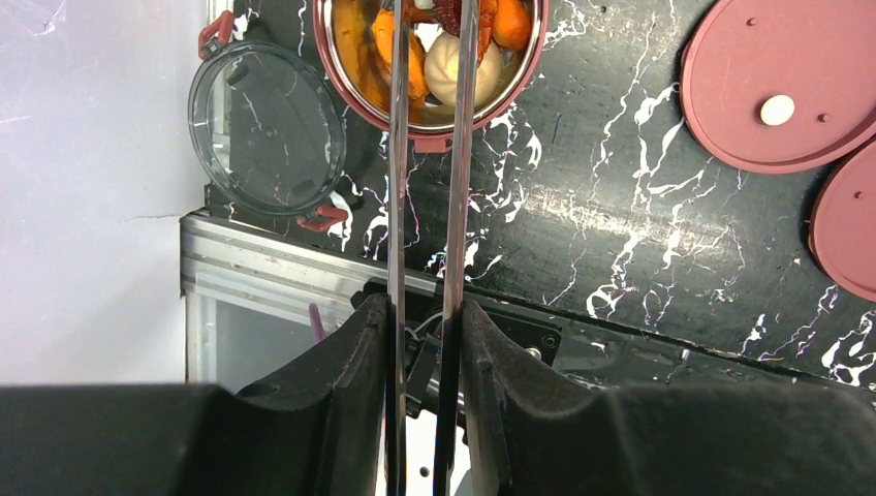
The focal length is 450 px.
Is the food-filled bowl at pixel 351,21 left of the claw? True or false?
True.
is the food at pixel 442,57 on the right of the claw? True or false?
True.
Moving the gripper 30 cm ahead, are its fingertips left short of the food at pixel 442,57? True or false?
False.
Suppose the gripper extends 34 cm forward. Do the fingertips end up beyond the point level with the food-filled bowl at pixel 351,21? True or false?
True.
